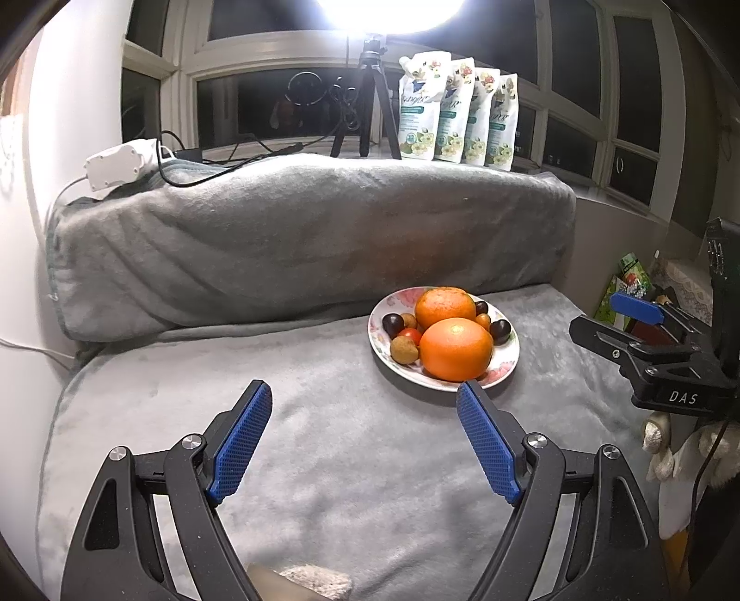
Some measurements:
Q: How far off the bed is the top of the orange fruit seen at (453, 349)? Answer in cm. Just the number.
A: 6.5
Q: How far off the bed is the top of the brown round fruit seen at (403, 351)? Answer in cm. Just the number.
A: 4.1
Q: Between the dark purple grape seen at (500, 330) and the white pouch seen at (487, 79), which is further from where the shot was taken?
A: white pouch
